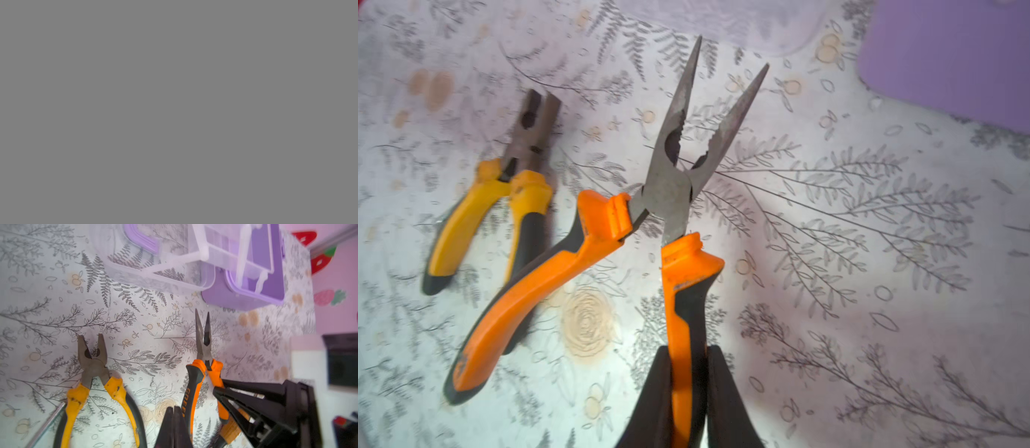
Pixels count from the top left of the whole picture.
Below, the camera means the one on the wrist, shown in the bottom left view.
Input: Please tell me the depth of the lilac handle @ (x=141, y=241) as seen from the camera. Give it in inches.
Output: 7.6 in
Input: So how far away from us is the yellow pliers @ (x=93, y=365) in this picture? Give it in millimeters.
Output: 147 mm
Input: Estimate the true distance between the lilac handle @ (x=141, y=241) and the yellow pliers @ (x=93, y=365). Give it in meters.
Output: 0.183 m
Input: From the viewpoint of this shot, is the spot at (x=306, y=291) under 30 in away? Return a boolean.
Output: true
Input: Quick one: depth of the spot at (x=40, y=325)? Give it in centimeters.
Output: 14.3 cm
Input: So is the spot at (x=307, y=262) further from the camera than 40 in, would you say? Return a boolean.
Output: false
